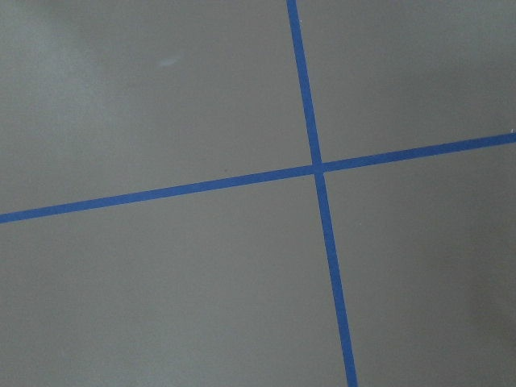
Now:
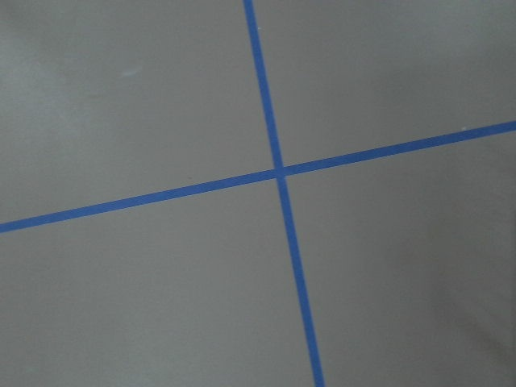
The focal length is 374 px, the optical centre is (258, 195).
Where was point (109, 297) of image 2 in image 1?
[141, 287]
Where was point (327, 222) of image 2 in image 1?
[365, 220]
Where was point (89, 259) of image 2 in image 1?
[123, 248]
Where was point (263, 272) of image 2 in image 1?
[297, 269]
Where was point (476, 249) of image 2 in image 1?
out of view
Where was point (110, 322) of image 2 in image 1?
[141, 313]
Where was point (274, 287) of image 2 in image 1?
[308, 285]
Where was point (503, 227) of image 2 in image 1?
out of view
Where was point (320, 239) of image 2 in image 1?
[357, 238]
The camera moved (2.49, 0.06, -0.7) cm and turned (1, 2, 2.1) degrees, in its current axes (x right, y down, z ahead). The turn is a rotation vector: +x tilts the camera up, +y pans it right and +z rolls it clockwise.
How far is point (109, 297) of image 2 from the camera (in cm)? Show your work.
Same point in image 1: (141, 287)
Lens distortion: small
Without the rotation = (141, 287) rotated by (-1, -2, -2.1) degrees = (130, 300)
Disparity in x = 130 - 109 = 21 px
Pixels from centre = 130 - 258 = -128 px
Depth = (focal length · move right - pixels from centre · move ahead) / disparity = (374 · 2.49 - (-128) · (-0.7)) / 21 = (931.26 - 89.6) / 21 = 841.66 / 21 = 40.1 cm
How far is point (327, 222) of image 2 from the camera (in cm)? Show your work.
Same point in image 1: (365, 220)
Lens distortion: small
Without the rotation = (365, 220) rotated by (-1, -2, -2.1) degrees = (352, 223)
Disparity in x = 352 - 327 = 25 px
Pixels from centre = 352 - 258 = 94 px
Depth = (focal length · move right - pixels from centre · move ahead) / disparity = (374 · 2.49 - 94 · (-0.7)) / 25 = (931.26 - (-65.8)) / 25 = 997.06 / 25 = 39.9 cm
